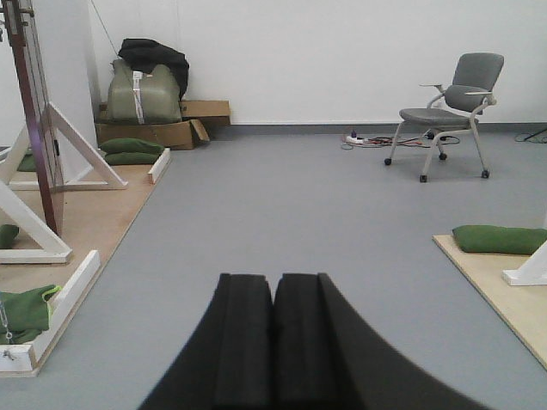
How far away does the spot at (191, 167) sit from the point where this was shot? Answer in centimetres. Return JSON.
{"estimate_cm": 324.1}
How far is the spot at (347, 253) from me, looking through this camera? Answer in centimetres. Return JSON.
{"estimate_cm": 200.8}
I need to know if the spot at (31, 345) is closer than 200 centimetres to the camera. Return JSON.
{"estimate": true}
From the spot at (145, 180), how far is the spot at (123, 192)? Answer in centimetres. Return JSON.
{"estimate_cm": 25.4}
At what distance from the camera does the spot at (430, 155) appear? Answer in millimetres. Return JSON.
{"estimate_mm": 2909}
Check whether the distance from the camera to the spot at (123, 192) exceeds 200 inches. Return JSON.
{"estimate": false}
